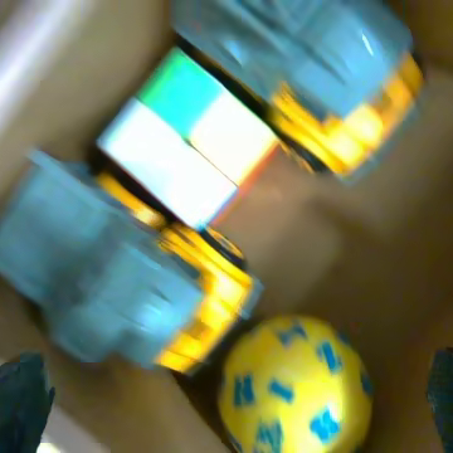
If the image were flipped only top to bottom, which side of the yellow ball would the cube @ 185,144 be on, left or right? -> Left
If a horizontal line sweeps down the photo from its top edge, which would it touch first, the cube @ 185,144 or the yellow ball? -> The cube
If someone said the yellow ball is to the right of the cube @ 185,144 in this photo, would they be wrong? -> No
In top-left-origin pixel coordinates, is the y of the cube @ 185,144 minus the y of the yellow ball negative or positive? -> Negative
